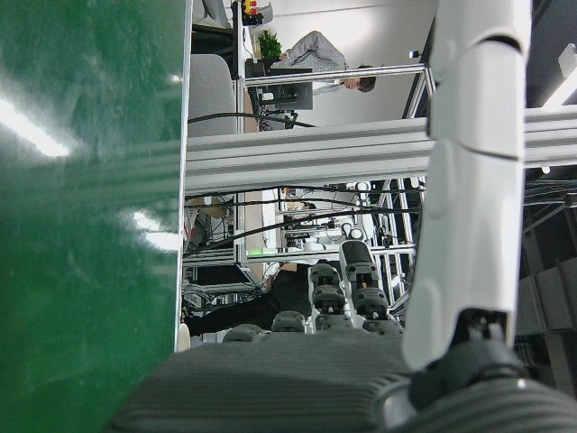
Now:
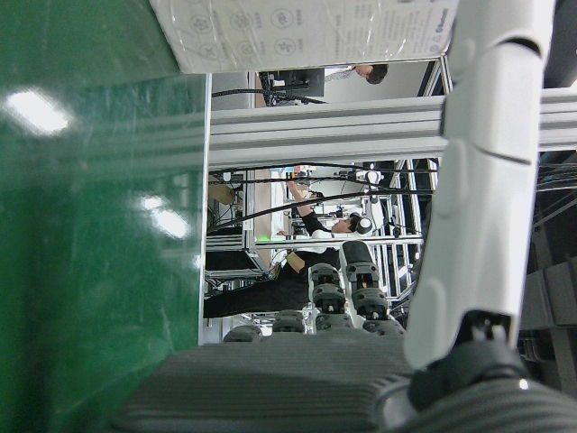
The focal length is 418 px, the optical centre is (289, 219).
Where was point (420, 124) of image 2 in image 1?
[406, 145]
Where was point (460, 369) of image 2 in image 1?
on the gripper
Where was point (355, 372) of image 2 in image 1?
on the gripper
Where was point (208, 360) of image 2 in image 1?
on the gripper
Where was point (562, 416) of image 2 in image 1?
on the gripper
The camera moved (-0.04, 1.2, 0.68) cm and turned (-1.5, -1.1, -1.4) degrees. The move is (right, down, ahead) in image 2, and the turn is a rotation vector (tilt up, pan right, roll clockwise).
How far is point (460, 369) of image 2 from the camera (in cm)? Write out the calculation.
In image 1: it moves with the camera, so can't triangulate
Depth ≈ 6.6 cm
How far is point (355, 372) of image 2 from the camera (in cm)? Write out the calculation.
In image 1: it moves with the camera, so can't triangulate
Depth ≈ 9.0 cm
